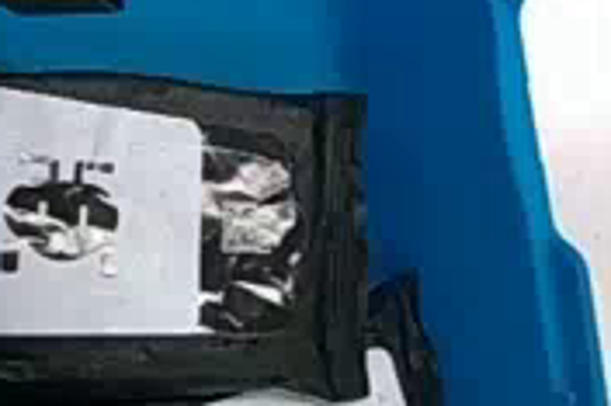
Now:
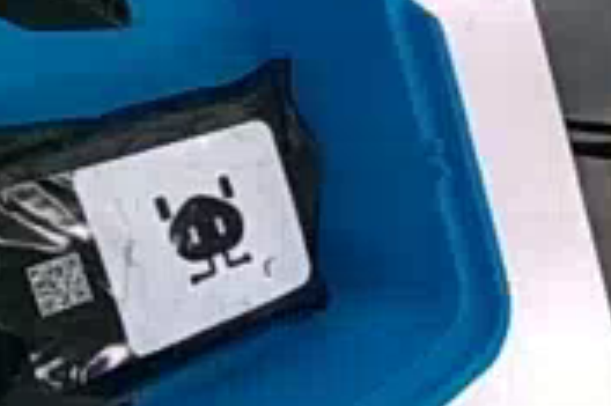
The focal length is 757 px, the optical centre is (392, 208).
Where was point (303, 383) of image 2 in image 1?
out of view
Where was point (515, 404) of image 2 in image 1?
out of view
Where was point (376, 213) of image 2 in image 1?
out of view
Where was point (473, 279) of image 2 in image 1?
out of view
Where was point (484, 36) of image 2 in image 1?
out of view
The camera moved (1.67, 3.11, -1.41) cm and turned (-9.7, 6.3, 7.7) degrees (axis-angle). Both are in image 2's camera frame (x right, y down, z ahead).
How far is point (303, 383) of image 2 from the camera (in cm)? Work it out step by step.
Match in image 1: out of view, so can't triangulate
Estimated depth ≈ 23.5 cm
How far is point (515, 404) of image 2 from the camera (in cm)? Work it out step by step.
Match in image 1: out of view, so can't triangulate
Estimated depth ≈ 38.7 cm
